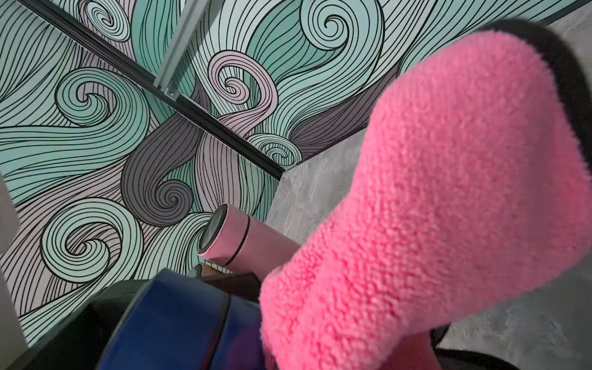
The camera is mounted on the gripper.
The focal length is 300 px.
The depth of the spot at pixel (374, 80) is 60 cm.
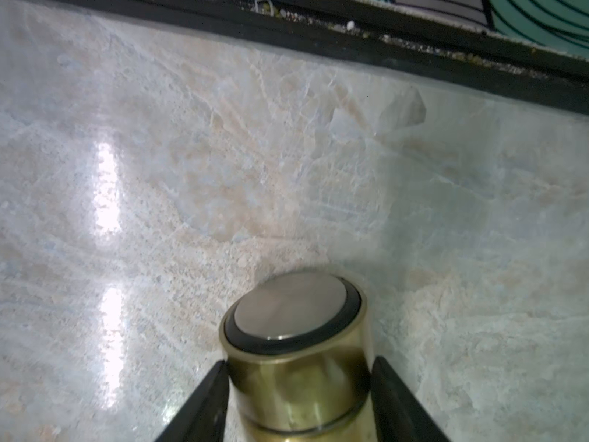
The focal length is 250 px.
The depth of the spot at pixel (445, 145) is 15 cm.
